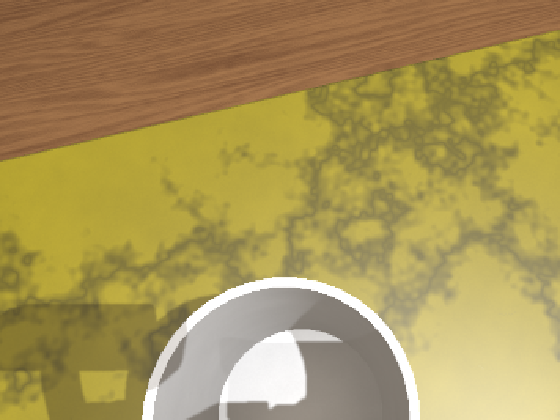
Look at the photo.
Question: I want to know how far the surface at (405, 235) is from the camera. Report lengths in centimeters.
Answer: Estimated at 30.6 centimeters.

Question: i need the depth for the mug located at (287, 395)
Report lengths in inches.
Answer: About 11.2 inches.

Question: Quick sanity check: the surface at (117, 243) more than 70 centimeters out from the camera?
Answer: no

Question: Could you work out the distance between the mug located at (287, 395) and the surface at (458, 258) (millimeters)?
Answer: Around 108 millimeters, point to point.

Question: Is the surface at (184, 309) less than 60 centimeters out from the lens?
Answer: yes

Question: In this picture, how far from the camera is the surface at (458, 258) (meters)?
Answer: Roughly 0.300 meters.

